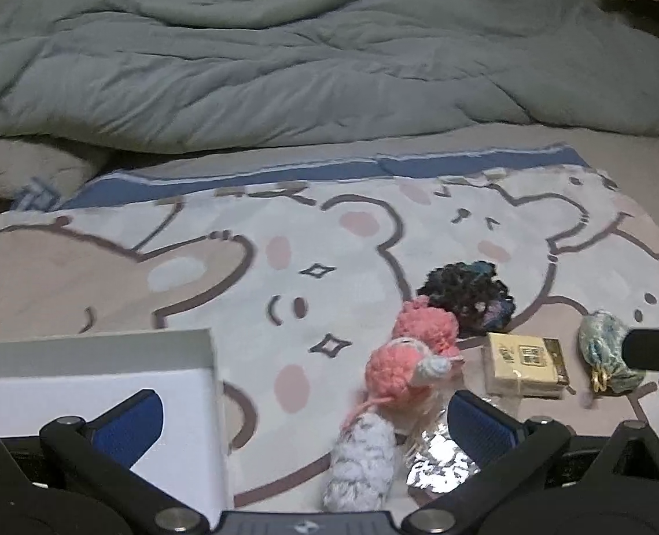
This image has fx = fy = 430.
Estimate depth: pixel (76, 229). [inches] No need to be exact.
18 in
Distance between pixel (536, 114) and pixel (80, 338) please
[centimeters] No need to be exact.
91 cm
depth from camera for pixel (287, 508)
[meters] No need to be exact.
0.27 m
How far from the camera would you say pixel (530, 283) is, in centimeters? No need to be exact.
46 cm
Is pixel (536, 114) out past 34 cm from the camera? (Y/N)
Y
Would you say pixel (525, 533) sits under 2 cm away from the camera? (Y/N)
N
